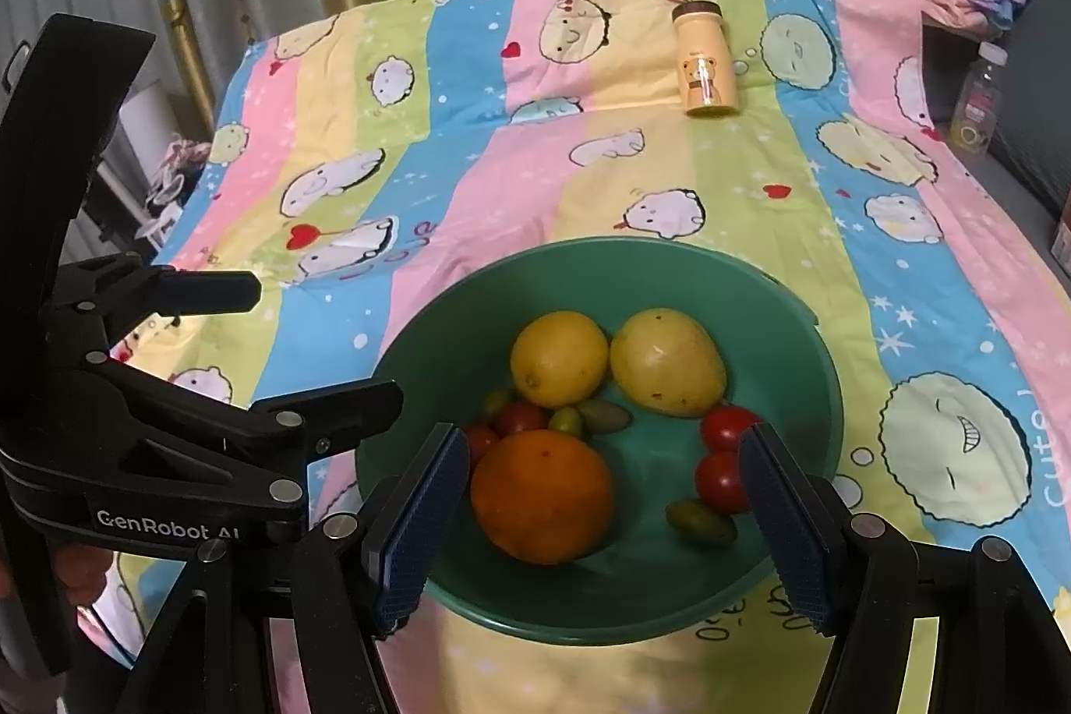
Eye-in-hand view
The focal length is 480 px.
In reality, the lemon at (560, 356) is 5.4 centimetres wide.
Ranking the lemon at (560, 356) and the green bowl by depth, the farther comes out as the lemon.
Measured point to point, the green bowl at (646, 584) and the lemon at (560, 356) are 12.5 centimetres apart.
